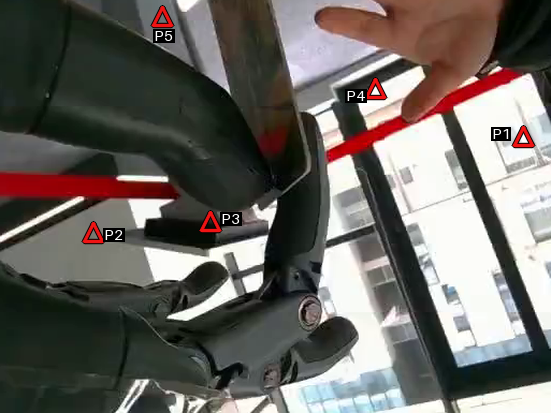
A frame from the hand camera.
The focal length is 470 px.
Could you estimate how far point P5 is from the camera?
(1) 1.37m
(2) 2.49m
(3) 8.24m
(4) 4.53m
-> 1
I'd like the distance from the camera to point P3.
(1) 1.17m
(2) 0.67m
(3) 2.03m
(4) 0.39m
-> 1
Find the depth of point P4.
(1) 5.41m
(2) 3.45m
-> 2
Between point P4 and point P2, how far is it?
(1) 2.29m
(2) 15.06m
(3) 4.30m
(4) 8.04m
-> 1
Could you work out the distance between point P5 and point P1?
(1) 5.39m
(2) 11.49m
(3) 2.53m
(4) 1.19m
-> 3
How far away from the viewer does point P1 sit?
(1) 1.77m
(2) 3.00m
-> 2
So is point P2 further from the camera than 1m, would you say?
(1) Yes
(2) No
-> 1
